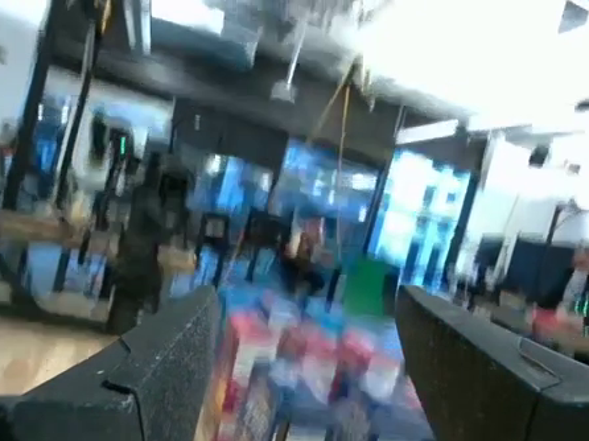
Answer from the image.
<question>how far the pink Raisin Bran cereal box at pixel [250, 342] from gripper fingers
Answer in a sentence.</question>
<answer>From the end effector fingertips to the pink Raisin Bran cereal box at pixel [250, 342] it is 11.9 inches.</answer>
